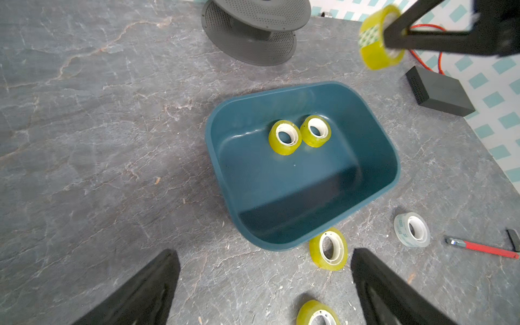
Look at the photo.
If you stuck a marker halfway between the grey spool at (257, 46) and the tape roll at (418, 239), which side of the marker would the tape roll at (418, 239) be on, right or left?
Right
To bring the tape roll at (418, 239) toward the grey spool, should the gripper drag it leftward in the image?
Yes
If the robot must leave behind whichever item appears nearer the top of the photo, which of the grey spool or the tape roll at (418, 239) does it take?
The tape roll
